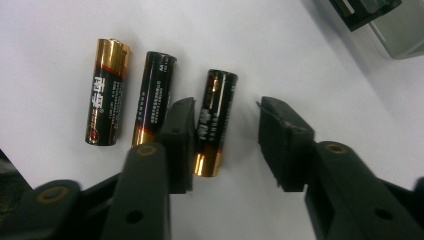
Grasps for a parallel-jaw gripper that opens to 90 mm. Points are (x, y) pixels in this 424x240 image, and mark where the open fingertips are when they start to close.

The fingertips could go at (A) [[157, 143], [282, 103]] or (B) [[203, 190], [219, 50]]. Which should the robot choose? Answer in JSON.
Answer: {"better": "B", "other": "blocked"}

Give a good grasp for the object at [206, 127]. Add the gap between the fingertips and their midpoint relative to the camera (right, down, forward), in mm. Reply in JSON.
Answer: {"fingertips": [[211, 30], [212, 207]], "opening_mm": 89, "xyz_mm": [1, 1, 108]}

